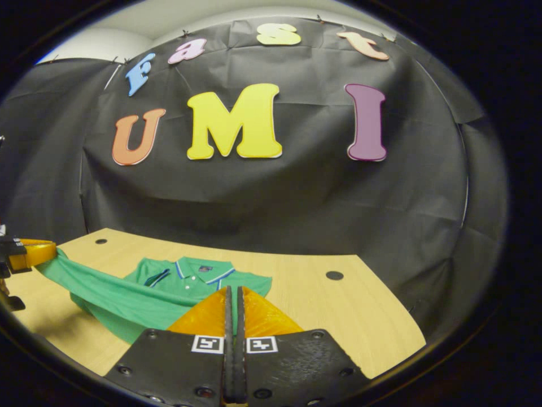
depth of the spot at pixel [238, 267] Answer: 49.1 cm.
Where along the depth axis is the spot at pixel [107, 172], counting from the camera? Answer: 57.9 cm.
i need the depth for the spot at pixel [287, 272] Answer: 48.5 cm.
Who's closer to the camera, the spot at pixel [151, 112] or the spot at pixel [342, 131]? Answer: The spot at pixel [342, 131].
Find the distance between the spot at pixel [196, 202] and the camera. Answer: 60.1 cm.
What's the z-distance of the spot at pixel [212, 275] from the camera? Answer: 41.3 cm.
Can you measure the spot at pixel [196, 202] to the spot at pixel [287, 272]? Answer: 40.7 cm.
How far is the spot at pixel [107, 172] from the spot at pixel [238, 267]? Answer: 77.8 cm.
